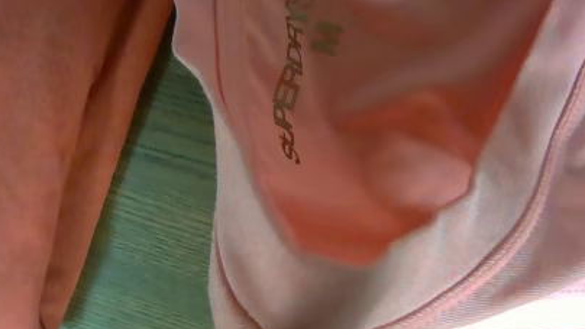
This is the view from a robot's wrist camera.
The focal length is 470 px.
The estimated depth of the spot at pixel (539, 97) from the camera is 0.131 metres.
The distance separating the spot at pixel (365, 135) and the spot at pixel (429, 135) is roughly 0.019 metres.
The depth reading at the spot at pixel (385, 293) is 0.136 metres.
